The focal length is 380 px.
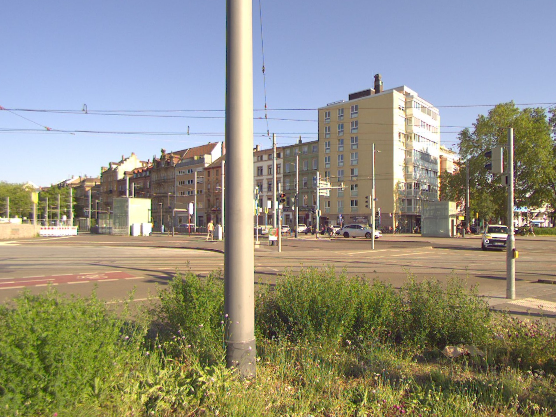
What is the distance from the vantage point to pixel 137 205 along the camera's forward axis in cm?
4468

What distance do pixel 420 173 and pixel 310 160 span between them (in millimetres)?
20483

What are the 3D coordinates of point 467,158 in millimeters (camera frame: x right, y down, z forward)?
(31808, -8110, 63280)

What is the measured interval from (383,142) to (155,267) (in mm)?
56503

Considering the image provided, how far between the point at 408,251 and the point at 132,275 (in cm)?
1354

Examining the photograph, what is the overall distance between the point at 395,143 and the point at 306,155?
18196 millimetres

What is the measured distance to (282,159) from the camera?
261ft

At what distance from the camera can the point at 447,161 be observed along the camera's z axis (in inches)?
3062

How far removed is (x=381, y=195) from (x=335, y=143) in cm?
1353

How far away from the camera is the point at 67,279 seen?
1011 centimetres

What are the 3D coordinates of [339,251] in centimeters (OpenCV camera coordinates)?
(311, 208, 1908)

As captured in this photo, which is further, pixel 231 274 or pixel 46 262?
pixel 46 262

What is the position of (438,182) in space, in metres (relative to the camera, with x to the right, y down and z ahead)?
(26.69, -4.21, 62.60)

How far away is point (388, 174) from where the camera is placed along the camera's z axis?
62.9m

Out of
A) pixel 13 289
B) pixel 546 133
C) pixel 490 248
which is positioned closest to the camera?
pixel 13 289

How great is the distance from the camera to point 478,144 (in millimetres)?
63465

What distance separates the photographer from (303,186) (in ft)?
248

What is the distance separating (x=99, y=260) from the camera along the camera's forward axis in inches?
599

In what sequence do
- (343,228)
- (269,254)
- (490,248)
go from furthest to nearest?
(343,228) > (490,248) > (269,254)

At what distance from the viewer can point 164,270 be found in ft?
39.2

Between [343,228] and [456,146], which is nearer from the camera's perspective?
[343,228]

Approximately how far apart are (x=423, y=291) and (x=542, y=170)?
195 ft
